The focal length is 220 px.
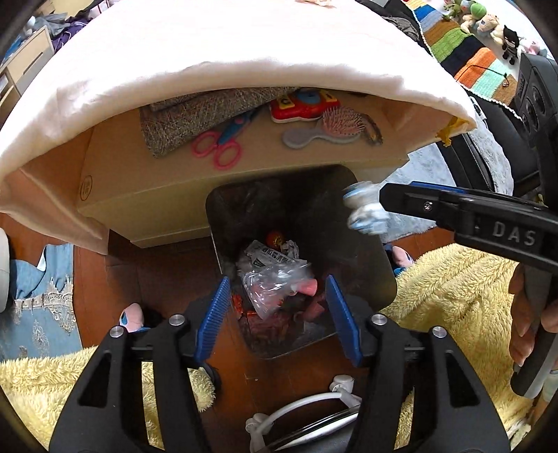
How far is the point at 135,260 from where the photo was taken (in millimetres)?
390

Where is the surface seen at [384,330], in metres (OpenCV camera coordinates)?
(0.040, 0.041, 0.068)

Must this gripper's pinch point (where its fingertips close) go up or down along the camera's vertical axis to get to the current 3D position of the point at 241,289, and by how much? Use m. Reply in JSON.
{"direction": "down", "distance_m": 0.089}

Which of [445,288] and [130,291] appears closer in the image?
[445,288]

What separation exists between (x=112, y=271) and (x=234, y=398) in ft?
1.27

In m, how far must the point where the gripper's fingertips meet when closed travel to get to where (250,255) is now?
0.29

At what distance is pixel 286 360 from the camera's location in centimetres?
38.8

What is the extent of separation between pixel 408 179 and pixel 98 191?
76.2 cm

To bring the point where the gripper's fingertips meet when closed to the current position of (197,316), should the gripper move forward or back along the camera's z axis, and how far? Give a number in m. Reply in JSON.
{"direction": "back", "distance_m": 0.048}

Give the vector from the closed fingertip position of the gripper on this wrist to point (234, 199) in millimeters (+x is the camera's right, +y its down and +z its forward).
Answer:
(-53, -65, 120)

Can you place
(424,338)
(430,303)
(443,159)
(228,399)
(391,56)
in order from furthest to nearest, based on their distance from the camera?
(443,159)
(228,399)
(430,303)
(391,56)
(424,338)

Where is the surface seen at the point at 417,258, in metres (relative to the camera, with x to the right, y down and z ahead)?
(0.402, 0.099, 0.528)

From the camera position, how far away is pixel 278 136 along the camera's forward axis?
0.26m

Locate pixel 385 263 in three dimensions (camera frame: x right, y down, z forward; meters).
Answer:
(0.131, 0.048, 0.239)

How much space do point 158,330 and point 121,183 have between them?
0.710ft

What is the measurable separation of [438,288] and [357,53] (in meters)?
0.33

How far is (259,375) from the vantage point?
36.8 centimetres

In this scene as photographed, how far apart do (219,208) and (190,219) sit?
12.9 centimetres

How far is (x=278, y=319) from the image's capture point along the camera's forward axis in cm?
39.0

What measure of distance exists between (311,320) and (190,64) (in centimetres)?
42.7

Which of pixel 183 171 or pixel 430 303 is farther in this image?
pixel 430 303

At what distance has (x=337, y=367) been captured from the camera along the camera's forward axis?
39.9 cm

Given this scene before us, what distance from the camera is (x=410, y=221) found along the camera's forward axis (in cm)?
55.0

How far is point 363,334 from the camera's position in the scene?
7.1 centimetres

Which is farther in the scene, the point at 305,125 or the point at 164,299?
the point at 164,299

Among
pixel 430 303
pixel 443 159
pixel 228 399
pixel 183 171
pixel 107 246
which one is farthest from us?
pixel 443 159

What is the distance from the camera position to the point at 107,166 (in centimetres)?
20.3
